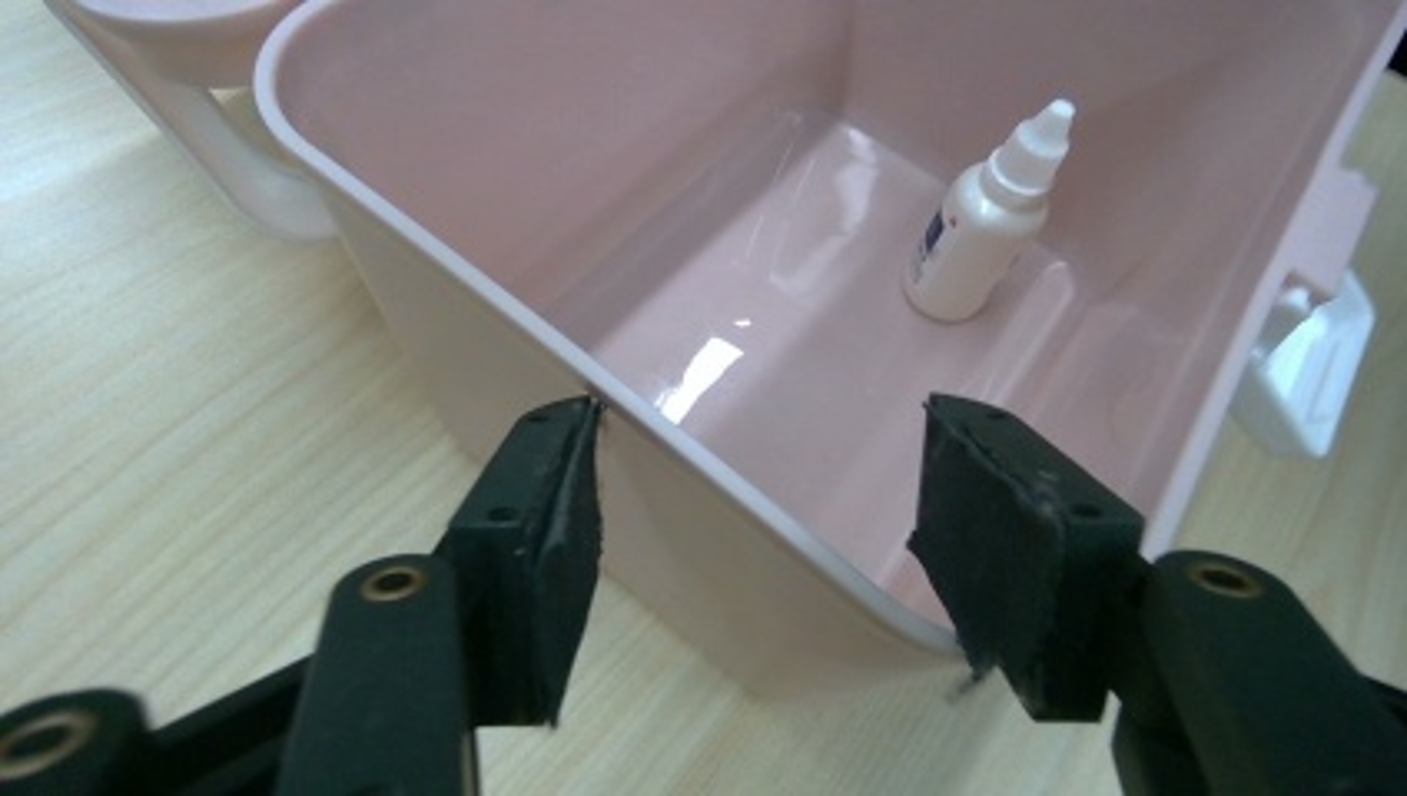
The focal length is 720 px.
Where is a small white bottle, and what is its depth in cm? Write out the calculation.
Location: (990, 220)
Opposite edges: (921, 306), (1071, 108)
Size in pixels = sqrt((1071 - 921)**2 + (306 - 108)**2) = 248 px
Real size ~ 7.9 cm
Depth = focal length * real size / size in pixels = 720 * 7.9 / 248 = 22.9 cm
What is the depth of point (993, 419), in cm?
9.1
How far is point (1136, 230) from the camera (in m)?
0.246
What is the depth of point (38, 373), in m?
0.219
